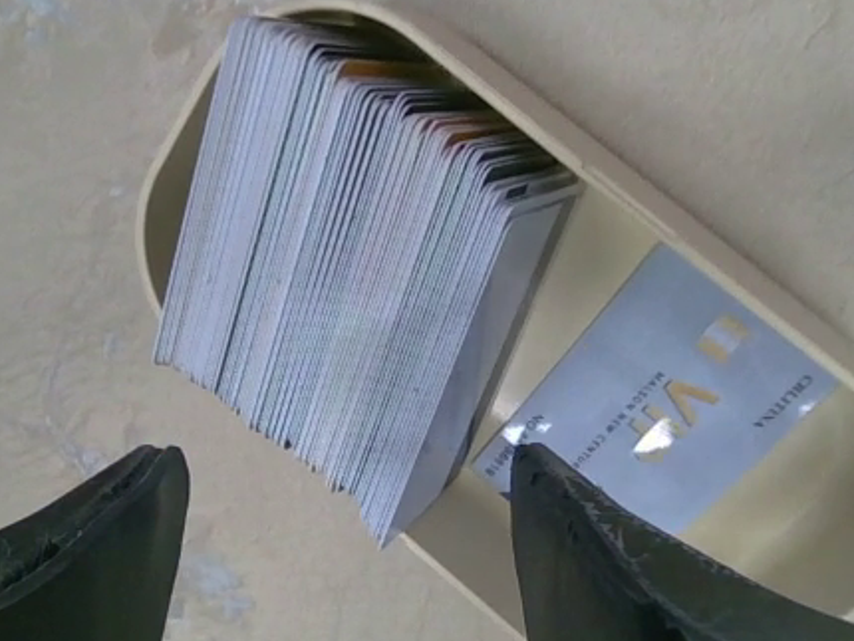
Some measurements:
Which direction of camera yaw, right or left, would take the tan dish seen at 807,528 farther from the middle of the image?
Left.
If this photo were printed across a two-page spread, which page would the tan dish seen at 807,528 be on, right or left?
Right.
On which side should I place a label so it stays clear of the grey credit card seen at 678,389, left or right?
Left.
